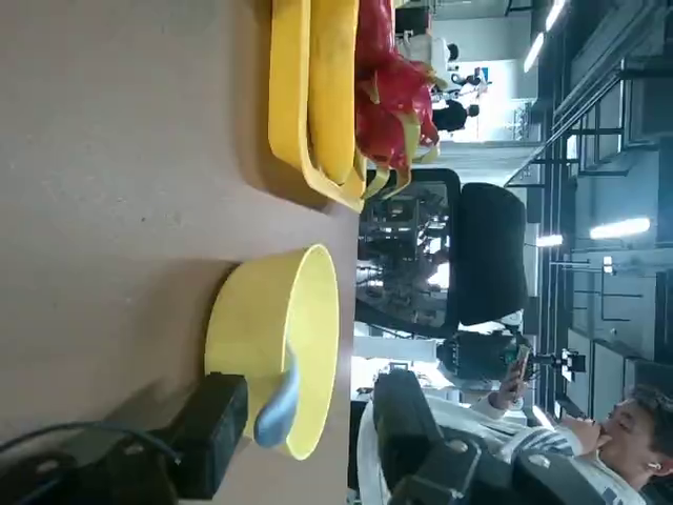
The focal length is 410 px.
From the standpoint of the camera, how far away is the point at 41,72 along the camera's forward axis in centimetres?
11.5

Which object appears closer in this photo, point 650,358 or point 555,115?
point 650,358

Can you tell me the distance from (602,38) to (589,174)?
73.52 inches

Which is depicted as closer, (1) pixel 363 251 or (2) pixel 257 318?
(2) pixel 257 318

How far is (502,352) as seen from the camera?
6.656 feet

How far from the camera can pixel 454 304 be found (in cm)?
116.9

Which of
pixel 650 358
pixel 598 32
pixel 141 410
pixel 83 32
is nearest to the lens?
pixel 83 32

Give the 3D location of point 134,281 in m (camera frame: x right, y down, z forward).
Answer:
(-0.078, 0.009, 0.154)

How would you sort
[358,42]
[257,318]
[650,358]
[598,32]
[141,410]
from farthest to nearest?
[598,32] → [650,358] → [358,42] → [257,318] → [141,410]

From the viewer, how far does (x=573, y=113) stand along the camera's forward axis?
591.0 centimetres

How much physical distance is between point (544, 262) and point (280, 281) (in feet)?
22.61

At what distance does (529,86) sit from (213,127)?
7003 mm

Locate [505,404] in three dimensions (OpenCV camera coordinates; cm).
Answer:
(49.9, 44.5, 121.9)

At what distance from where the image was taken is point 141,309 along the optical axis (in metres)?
0.16

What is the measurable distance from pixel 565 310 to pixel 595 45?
390.2 centimetres

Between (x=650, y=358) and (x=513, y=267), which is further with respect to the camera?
(x=650, y=358)

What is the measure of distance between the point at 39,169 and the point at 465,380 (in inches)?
86.87

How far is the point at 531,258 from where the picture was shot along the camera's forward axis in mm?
6351

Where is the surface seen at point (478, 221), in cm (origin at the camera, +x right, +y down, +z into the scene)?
(40.6, -10.3, 118.6)

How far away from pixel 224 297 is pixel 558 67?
7265 mm

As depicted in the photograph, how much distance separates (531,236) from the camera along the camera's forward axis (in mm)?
6287

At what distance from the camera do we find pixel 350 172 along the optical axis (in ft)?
1.22

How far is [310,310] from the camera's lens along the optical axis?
0.28 m
